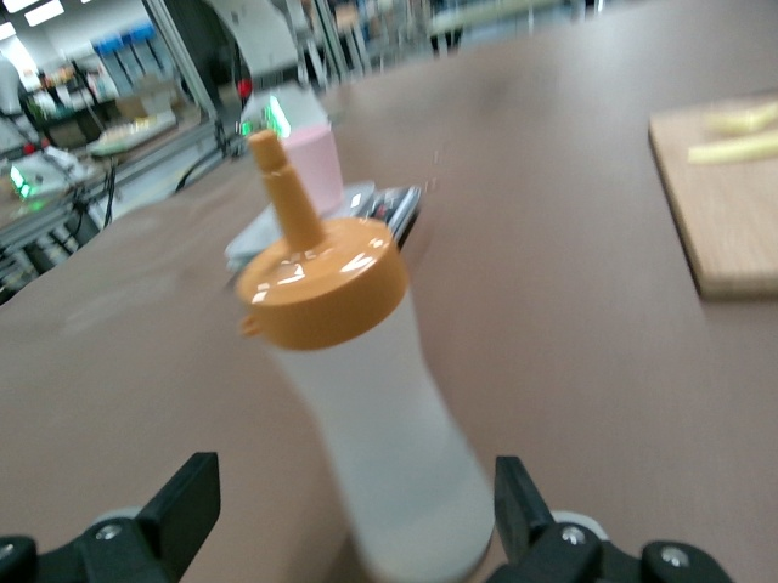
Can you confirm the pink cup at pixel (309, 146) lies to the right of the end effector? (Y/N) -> N
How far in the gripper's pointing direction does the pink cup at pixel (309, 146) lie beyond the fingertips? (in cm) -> roughly 33.3cm
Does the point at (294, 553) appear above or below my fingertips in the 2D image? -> below
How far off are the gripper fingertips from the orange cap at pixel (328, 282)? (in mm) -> roughly 71mm
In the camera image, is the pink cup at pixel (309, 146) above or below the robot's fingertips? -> above
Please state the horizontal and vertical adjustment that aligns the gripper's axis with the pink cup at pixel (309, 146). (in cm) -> 6.9cm to the left, 17.1cm up
